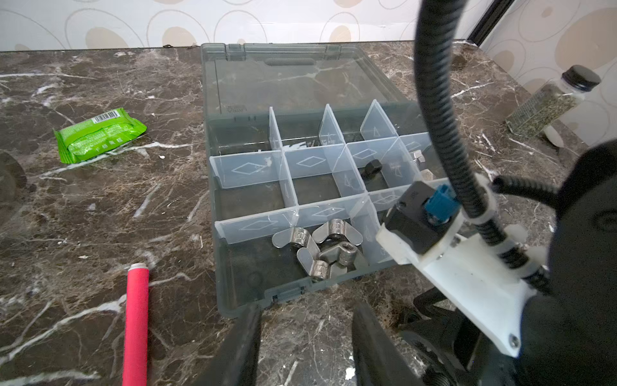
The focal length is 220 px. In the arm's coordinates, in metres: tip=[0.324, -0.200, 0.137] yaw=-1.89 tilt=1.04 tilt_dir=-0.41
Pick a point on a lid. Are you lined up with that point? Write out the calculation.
Lid: at (300, 76)
Spot straight below the gripper: (282, 329)
Gap right in the picture ~ 0.014 m
Gap up in the picture ~ 0.364 m
Picture right, in the arm's axes = (cos(yaw), sin(yaw)) = (cos(-1.89), sin(-1.89)) = (-0.314, -0.949)
Picture up, in the arm's axes = (-sin(yaw), cos(yaw)) = (0.949, -0.314)
Move = gap right * picture right + gap up * picture up = 0.014 * (-0.314, -0.949) + 0.364 * (0.949, -0.314) = (0.341, -0.128) m
Goal = tip + move = (0.324, -0.200) + (0.341, -0.128) = (0.665, -0.328) m
Length of the move = sqrt(0.341**2 + (-0.128)**2) = 0.364 m
Lined up (within 0.02 m)? 0.364 >= 0.02, so no
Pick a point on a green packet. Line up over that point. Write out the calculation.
Green packet: at (100, 133)
Spot straight below the gripper: (282, 329)
Gap right in the picture ~ -0.219 m
Gap up in the picture ~ 0.178 m
Picture right, in the arm's axes = (cos(yaw), sin(yaw)) = (cos(-1.89), sin(-1.89)) = (-0.314, -0.949)
Picture up, in the arm's axes = (-sin(yaw), cos(yaw)) = (0.949, -0.314)
Move = gap right * picture right + gap up * picture up = -0.219 * (-0.314, -0.949) + 0.178 * (0.949, -0.314) = (0.238, 0.152) m
Goal = tip + move = (0.324, -0.200) + (0.238, 0.152) = (0.562, -0.048) m
Length of the move = sqrt(0.238**2 + 0.152**2) = 0.282 m
Lined up before the move (within 0.02 m)? 0.282 >= 0.02, so no
